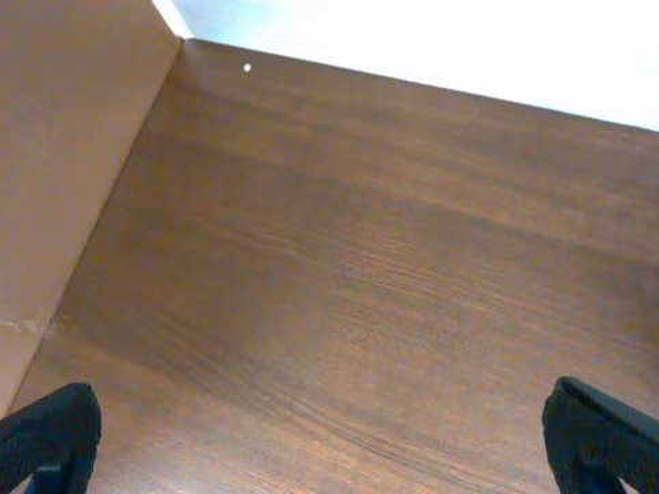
**What's the 3D distance the spot at pixel (549, 253) to the spot at pixel (512, 375)?
(A) 71 mm
(B) 133 mm**
(B)

**depth of the spot at pixel (87, 65)
(A) 489 mm
(B) 2332 mm
(C) 1068 mm**
(A)

**From the camera's point of view, is the spot at pixel (147, 391) more than 800 mm away?
(A) No
(B) Yes**
(A)

**From this vantage point, how far off is the spot at pixel (512, 375)?
(A) 223 mm
(B) 439 mm
(C) 617 mm
(D) 313 mm**
(B)

**the spot at pixel (110, 183) or the spot at pixel (549, 253) nearer to camera
(A) the spot at pixel (549, 253)
(B) the spot at pixel (110, 183)**
(A)

**How far does the camera sit from the spot at pixel (210, 165)?
(A) 565 mm
(B) 868 mm**
(A)

**Say the depth of the spot at pixel (398, 184).
(A) 145 mm
(B) 274 mm
(C) 516 mm
(D) 77 mm**
(C)

